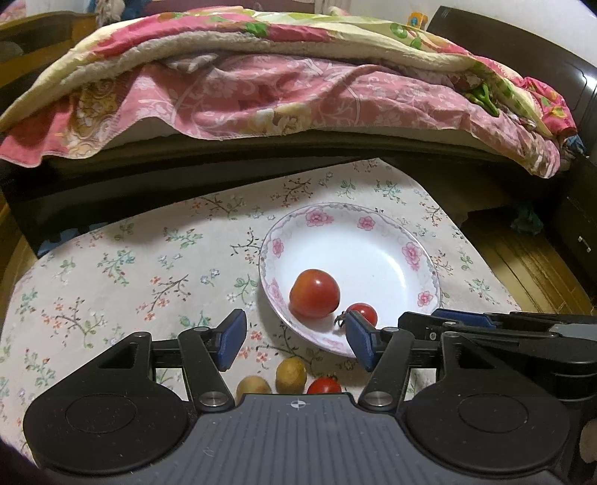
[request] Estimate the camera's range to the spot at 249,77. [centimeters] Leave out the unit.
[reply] 27.0
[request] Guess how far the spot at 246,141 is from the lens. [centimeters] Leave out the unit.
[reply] 33.4
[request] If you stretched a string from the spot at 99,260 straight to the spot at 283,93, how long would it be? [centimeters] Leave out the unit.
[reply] 29.2
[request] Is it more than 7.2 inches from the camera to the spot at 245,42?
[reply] yes
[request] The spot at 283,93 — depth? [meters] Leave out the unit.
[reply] 0.298
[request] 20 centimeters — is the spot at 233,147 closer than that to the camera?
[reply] no
